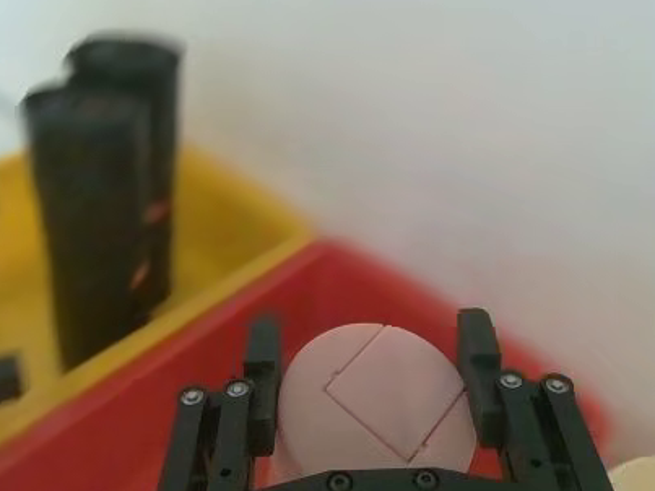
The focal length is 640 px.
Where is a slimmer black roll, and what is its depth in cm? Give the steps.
Position in the image: (88, 135)
Opposite edges: (44, 230), (143, 215)
Apparent size = sqrt((143 - 44)**2 + (230 - 215)**2) = 100 px
Physical size ~ 4.3 cm
Depth = focal length * physical size / apparent size = 640 * 4.3 / 100 = 27.5 cm
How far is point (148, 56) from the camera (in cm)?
31.2
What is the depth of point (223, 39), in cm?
39.6
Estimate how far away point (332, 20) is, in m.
0.346
